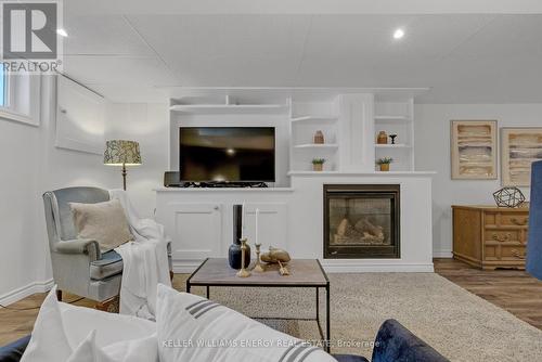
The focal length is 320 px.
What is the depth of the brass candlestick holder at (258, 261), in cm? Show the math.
Endpoints: (260, 243), (257, 272)
True size: about 18.7 cm
Size in the image = sqrt((260 - 257)^2 + (272 - 243)^2) = 29 px
Distance = focal length * true size / size in the image = 320 * 18.7 / 29 = 206.3 cm
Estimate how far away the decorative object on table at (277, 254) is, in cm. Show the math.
Endpoints: (261, 254), (290, 259)
True size: about 19.8 cm
Size in the image = sqrt((290 - 261)^2 + (259 - 254)^2) = 29 px
Distance = focal length * true size / size in the image = 320 * 19.8 / 29 = 218.5 cm
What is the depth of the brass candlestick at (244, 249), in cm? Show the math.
Endpoints: (246, 238), (241, 277)
True size: about 24.4 cm
Size in the image = sqrt((246 - 241)^2 + (277 - 238)^2) = 39 px
Distance = focal length * true size / size in the image = 320 * 24.4 / 39 = 200.2 cm
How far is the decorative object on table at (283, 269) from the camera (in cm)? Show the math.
Endpoints: (282, 262), (282, 275)
True size: about 7.9 cm
Size in the image = 275 - 262 = 13 px
Distance = focal length * true size / size in the image = 320 * 7.9 / 13 = 194.5 cm
